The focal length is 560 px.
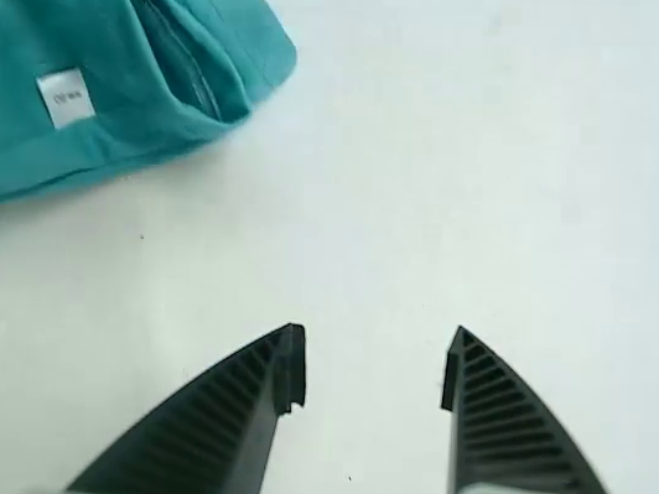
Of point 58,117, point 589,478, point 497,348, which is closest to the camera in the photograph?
point 589,478

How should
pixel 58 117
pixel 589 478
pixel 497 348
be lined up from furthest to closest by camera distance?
pixel 497 348, pixel 58 117, pixel 589 478

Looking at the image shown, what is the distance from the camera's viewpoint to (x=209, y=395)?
10.4cm

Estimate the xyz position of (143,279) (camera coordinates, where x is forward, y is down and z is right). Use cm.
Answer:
(20.1, 1.2, -6.7)

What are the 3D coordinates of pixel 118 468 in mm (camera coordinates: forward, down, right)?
(85, 34, -32)

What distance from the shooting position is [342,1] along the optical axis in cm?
19.2

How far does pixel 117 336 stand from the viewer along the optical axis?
20.4 cm

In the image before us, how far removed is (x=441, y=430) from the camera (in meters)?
0.23

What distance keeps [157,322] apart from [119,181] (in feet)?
0.17

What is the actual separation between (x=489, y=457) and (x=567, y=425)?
0.555ft

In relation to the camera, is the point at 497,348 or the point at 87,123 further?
the point at 497,348

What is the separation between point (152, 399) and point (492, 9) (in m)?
0.19

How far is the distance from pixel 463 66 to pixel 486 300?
8.8 centimetres

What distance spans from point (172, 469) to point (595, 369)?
19.8 cm

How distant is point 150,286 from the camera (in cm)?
20.2

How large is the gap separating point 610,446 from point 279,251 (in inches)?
6.53

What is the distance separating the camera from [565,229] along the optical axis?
0.22 metres

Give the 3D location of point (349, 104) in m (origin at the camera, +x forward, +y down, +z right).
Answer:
(0.198, -0.050, 0.007)

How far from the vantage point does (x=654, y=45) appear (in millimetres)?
207

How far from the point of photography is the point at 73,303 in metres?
0.20

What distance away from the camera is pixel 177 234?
20.0 cm

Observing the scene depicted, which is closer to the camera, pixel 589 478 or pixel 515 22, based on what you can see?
pixel 589 478

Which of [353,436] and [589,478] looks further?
[353,436]
